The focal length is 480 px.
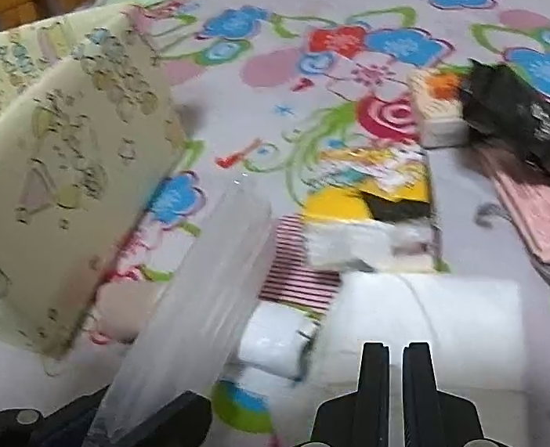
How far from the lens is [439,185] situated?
0.743ft

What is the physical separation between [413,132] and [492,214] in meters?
0.077

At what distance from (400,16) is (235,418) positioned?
0.356 metres

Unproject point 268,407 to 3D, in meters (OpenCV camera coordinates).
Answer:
(-0.005, 0.066, 0.166)

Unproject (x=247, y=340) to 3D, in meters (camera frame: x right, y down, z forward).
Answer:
(-0.010, 0.041, 0.168)

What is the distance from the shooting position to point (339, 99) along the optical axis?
300mm

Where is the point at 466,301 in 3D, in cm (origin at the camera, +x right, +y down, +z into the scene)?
(6.8, 2.8, 16.1)

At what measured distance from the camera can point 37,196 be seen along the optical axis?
0.586ft

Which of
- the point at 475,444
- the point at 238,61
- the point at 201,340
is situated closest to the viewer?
the point at 475,444

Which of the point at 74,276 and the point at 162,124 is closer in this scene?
the point at 74,276

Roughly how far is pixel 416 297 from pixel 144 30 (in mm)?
188

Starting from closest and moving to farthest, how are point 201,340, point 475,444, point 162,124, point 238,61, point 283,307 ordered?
point 475,444
point 201,340
point 283,307
point 162,124
point 238,61

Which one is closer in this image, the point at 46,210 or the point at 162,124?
the point at 46,210

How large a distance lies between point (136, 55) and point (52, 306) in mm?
126

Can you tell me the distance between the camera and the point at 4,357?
0.207 metres

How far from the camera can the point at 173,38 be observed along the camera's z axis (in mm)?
437

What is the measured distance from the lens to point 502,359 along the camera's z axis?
147 millimetres

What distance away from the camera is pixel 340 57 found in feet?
1.121

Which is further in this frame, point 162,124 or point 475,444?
point 162,124

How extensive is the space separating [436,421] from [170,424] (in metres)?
0.075

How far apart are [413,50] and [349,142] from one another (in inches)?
4.90

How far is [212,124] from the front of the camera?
30.7cm

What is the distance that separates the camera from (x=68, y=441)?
0.115 meters
